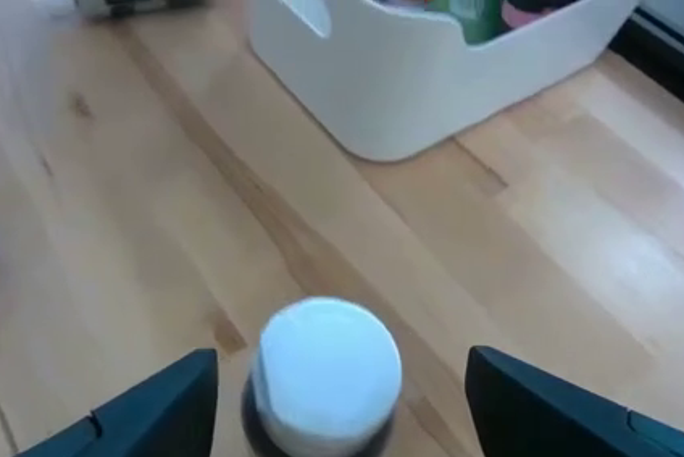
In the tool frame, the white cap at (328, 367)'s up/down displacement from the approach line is 1 cm up.
